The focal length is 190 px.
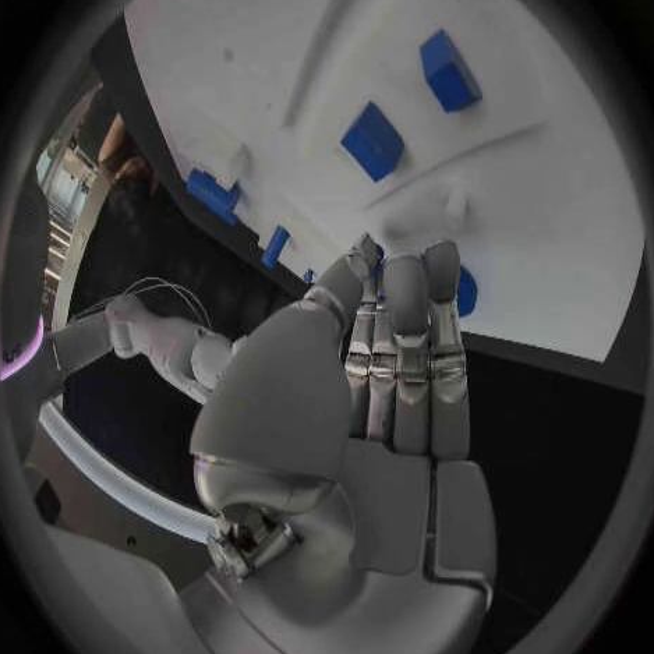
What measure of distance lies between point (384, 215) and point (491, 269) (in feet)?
0.26

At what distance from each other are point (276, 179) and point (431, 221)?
12.6 cm

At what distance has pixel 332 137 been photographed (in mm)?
81

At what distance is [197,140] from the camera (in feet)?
0.34

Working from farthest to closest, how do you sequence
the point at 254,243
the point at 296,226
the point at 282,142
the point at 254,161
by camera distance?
the point at 254,243 > the point at 296,226 > the point at 254,161 > the point at 282,142

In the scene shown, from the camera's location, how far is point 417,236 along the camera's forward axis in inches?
4.54

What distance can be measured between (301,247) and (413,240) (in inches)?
5.17

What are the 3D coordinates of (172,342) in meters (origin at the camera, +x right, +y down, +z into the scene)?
(-0.316, 0.025, 0.311)

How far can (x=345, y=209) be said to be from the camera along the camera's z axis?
5.27 inches

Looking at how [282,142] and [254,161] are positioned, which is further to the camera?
[254,161]

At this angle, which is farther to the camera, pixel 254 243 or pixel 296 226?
pixel 254 243

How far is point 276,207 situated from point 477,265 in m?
0.17

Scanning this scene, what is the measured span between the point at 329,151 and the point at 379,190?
34 mm

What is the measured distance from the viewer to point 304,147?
99mm

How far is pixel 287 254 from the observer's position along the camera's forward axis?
9.94 inches

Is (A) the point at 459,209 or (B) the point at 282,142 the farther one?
(B) the point at 282,142

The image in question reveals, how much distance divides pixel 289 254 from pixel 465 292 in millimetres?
215

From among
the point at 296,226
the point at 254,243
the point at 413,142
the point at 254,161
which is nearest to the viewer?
the point at 413,142

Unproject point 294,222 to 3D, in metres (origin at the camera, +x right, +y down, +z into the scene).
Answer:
(-0.032, -0.083, 0.175)

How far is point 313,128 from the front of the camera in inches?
3.31

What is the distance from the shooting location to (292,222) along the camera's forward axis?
6.93 inches

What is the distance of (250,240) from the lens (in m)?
0.36

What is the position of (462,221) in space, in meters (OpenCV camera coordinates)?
(0.067, -0.042, 0.074)
